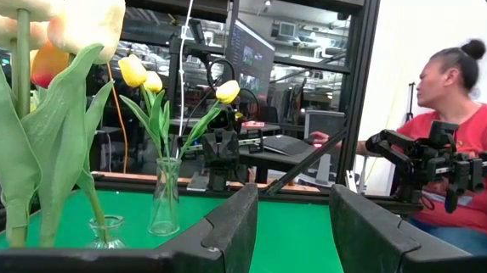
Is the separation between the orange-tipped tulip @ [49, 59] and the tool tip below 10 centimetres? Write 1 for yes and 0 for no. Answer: 0
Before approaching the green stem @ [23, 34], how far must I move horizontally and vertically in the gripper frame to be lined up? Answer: 13.8 centimetres to the left / 6.2 centimetres up
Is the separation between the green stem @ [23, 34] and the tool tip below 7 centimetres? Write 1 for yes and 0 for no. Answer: 0
